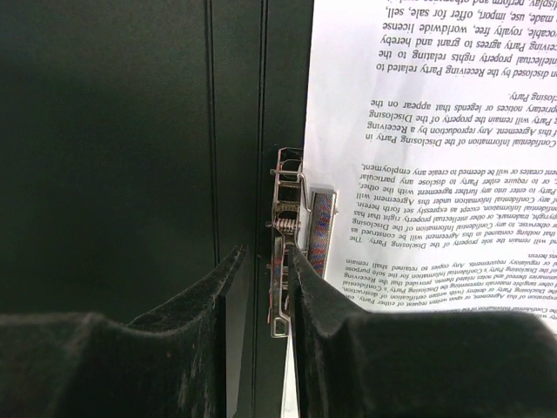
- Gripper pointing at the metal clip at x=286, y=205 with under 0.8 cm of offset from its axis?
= no
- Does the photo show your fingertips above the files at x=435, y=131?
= no
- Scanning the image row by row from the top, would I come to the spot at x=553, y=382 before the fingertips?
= no
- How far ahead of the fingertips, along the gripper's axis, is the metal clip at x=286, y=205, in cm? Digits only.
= 1.6
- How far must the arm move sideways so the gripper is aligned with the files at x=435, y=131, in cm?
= right 6.5
